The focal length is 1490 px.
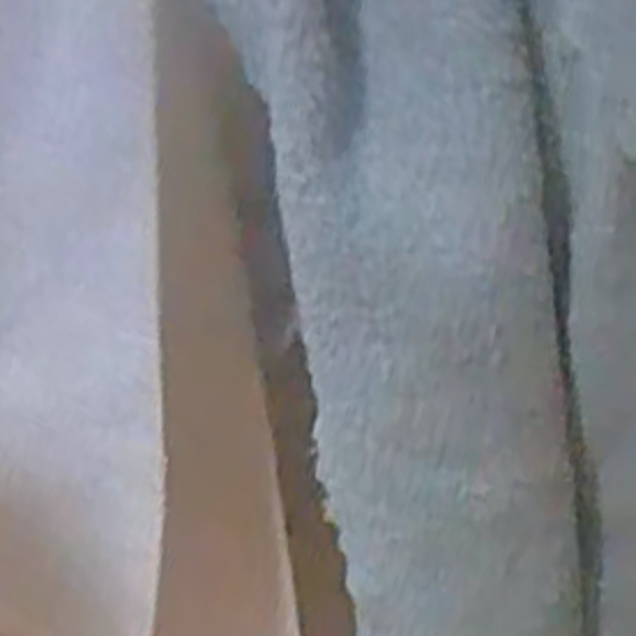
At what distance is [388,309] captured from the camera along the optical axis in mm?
388

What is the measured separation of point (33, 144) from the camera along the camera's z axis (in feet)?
1.382

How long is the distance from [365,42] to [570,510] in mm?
150

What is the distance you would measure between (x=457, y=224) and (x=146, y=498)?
0.152 m

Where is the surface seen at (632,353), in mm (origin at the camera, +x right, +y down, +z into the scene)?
(83, 9, 389)

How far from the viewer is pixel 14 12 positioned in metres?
0.404

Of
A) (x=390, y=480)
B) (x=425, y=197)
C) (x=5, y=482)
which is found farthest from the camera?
(x=5, y=482)

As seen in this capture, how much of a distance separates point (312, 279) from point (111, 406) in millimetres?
92

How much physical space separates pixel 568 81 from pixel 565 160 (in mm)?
21

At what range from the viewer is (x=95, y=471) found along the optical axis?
0.475m

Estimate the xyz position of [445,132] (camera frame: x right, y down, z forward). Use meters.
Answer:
(0.032, -0.046, 0.372)

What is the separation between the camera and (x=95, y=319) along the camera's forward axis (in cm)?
44.6

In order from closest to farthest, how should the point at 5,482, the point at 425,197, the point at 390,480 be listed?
the point at 425,197
the point at 390,480
the point at 5,482

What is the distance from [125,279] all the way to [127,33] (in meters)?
0.072

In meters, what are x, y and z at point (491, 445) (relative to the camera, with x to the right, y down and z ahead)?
(0.049, 0.036, 0.420)

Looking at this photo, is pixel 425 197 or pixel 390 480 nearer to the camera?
pixel 425 197

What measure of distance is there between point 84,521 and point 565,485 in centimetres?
16.0

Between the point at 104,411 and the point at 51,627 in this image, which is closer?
the point at 104,411

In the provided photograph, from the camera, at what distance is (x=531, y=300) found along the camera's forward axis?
1.292 ft

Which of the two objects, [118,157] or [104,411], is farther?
[104,411]

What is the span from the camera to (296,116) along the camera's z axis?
1.231 feet

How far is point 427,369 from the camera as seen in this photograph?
0.398m

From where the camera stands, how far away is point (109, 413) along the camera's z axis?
18.24 inches
